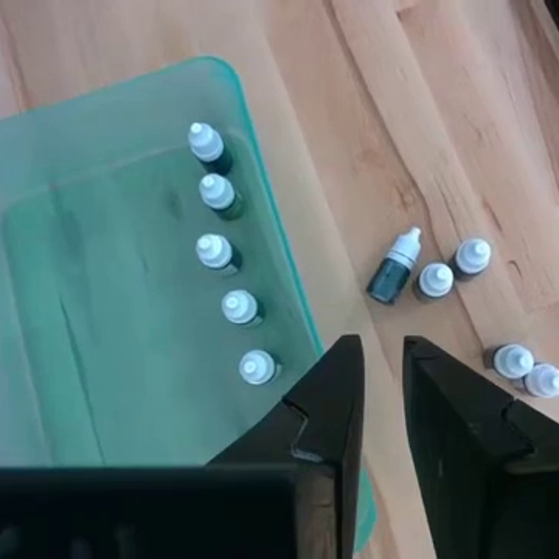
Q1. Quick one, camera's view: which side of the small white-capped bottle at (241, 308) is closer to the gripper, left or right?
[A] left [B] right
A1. [B]

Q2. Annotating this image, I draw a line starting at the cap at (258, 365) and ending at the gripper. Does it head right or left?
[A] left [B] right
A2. [B]

